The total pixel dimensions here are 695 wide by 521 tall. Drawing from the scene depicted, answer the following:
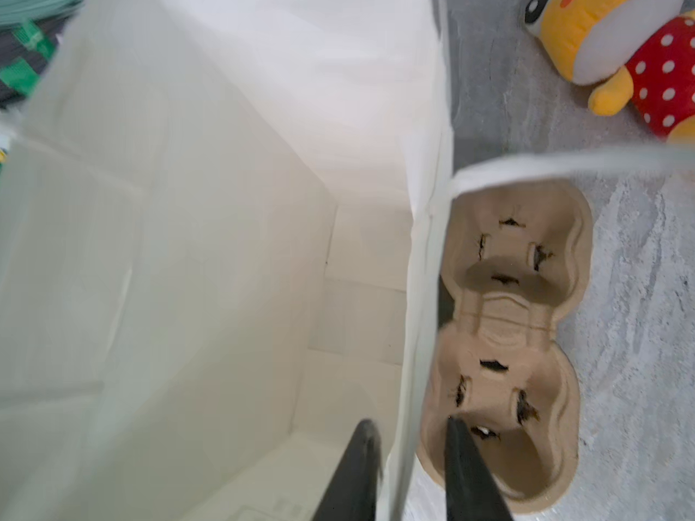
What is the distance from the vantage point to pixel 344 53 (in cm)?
12.9

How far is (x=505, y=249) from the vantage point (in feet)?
0.95

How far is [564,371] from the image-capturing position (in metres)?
0.23

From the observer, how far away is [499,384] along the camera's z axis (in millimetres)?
274

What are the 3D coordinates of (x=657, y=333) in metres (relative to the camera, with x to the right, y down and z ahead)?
(0.255, 0.057, 0.270)

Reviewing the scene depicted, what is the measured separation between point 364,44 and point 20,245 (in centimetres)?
12.0

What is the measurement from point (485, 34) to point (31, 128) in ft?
1.26

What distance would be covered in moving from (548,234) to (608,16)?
171 mm

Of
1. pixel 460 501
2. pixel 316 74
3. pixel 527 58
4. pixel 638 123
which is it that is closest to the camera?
pixel 460 501

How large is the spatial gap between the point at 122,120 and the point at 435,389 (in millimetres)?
220

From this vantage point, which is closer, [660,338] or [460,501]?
[460,501]

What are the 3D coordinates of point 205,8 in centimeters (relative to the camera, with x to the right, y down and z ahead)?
(-4.7, -8.0, 12.9)

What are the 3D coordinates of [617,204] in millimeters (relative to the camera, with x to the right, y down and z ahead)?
(242, -47, 292)

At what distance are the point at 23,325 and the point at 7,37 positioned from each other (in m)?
0.58

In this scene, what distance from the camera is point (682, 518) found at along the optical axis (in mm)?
251

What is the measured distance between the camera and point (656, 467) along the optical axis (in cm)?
26.0

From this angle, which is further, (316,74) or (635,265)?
(635,265)

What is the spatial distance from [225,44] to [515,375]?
0.876 ft

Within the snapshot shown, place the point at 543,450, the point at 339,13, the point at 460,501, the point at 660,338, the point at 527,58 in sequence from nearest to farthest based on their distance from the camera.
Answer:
1. the point at 460,501
2. the point at 339,13
3. the point at 543,450
4. the point at 660,338
5. the point at 527,58

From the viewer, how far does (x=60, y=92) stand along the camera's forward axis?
12.6 cm

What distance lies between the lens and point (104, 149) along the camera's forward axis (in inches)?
5.44

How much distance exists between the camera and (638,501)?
262 mm

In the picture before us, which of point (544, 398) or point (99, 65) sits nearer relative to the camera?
point (99, 65)
